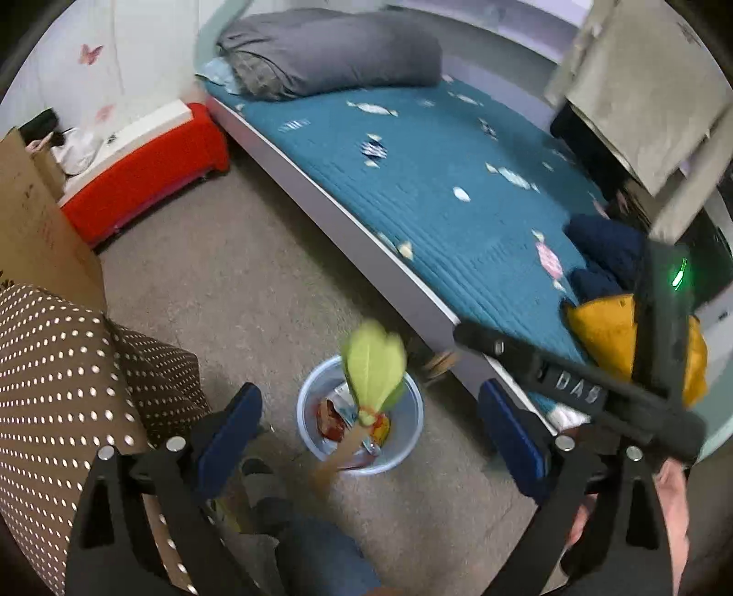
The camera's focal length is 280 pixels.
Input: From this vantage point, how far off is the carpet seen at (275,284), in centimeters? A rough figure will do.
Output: About 92 cm from the camera.
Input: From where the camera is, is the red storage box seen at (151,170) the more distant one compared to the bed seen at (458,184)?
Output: yes
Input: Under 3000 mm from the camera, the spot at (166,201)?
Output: yes
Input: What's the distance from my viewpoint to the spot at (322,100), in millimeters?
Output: Close to 769 mm.
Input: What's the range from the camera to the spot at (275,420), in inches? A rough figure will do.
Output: It's 28 in away.
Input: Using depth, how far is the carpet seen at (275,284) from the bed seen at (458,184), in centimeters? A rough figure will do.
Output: Somewhere around 65 cm.
